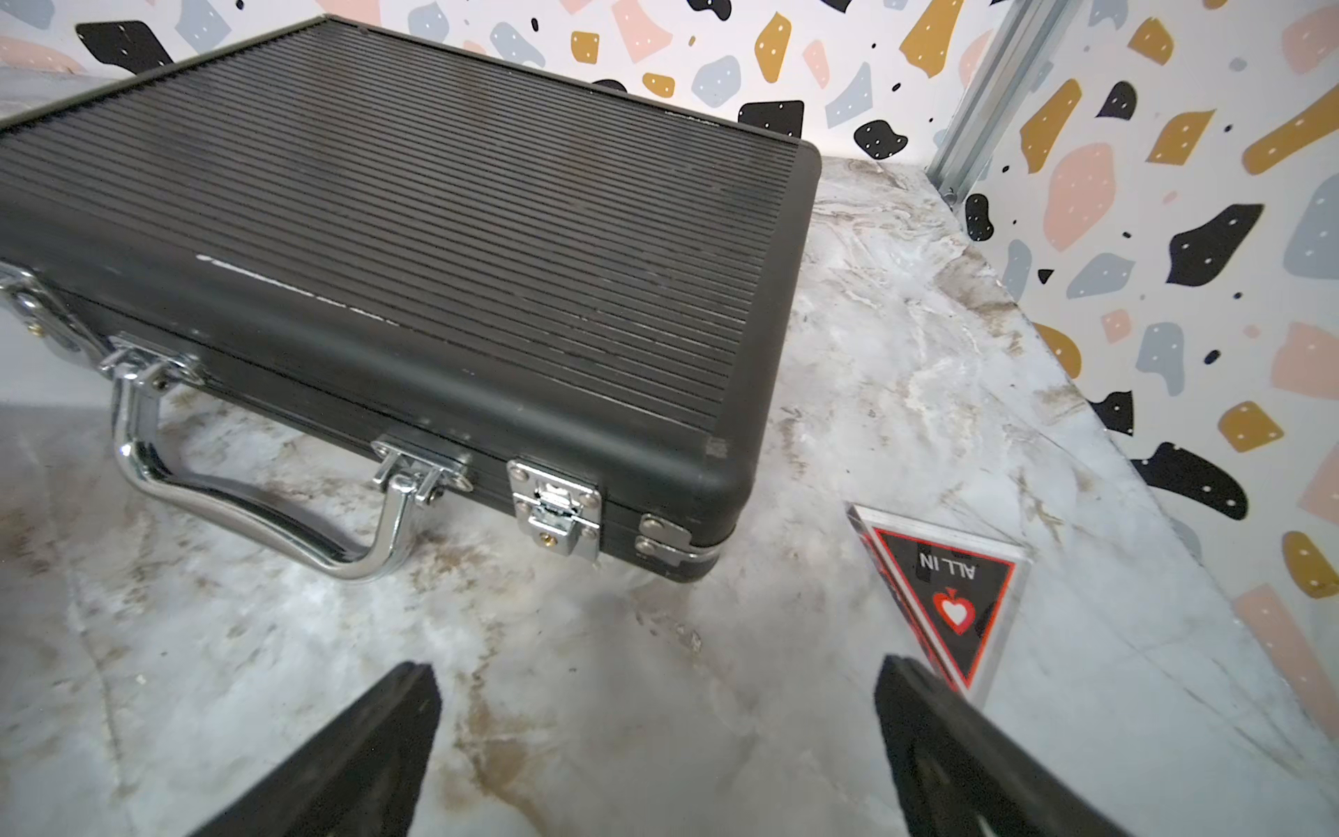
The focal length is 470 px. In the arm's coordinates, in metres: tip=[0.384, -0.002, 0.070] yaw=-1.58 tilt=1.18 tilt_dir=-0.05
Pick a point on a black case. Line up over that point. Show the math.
Black case: at (443, 245)
Where the gripper would land: (641, 734)
Offset right in the picture ≈ -0.075 m
Offset up in the picture ≈ 0.116 m
Picture right, in the arm's axes = (cos(yaw), sin(yaw)) = (cos(-1.58), sin(-1.58)) = (-0.009, -1.000)
Picture up, in the arm's axes = (-sin(yaw), cos(yaw)) = (1.000, -0.009)
Move = offset right × picture right + offset up × picture up = -0.075 × (-0.009, -1.000) + 0.116 × (1.000, -0.009) = (0.117, 0.074) m
Goal = tip + move = (0.384, -0.002) + (0.117, 0.074) = (0.501, 0.072) m
Distance to move = √(0.117² + 0.074²) = 0.138 m
Lined up before the move (within 0.02 m)? 0.138 ≥ 0.02, so no
